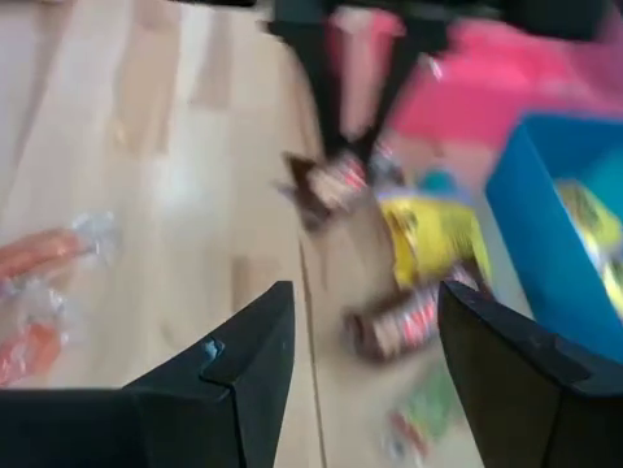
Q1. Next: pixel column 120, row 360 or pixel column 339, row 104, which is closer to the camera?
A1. pixel column 339, row 104

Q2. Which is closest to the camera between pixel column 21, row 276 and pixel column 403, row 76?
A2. pixel column 403, row 76

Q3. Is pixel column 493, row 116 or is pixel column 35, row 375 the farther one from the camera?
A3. pixel column 493, row 116

